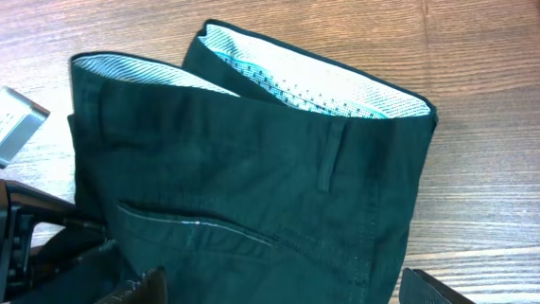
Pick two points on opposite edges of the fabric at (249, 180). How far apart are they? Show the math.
Real span ≈ 27.6 cm
Edge pixels: (76, 180), (418, 180)
Span in the image = 418 - 76 = 342 px
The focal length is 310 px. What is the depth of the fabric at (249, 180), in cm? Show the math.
Distance = focal length × real span / span in the image = 310 × 27.6 / 342 = 25.0 cm
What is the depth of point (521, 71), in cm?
23.9
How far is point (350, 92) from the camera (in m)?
0.24
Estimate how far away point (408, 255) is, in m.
0.23
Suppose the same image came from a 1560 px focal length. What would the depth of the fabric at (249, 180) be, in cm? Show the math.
Distance = focal length × real span / span in the image = 1560 × 27.6 / 342 = 125.9 cm
